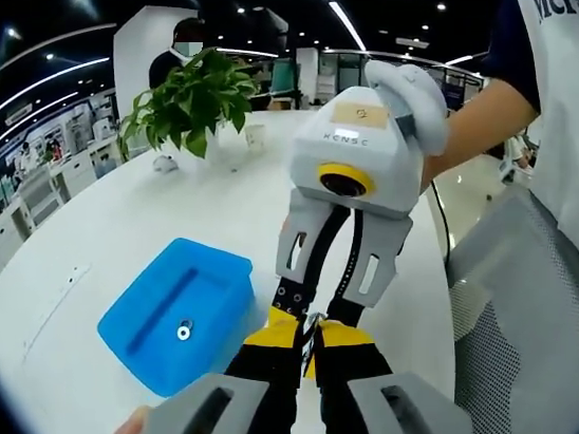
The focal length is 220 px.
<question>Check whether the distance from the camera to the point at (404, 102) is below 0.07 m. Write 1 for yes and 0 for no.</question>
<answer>0</answer>
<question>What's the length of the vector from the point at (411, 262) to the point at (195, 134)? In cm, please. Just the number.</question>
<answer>52.0</answer>
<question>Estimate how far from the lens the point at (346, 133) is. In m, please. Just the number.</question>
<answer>0.093</answer>
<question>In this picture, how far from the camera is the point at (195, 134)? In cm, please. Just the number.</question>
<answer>48.0</answer>
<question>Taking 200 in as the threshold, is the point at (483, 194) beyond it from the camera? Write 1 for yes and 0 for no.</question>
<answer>0</answer>
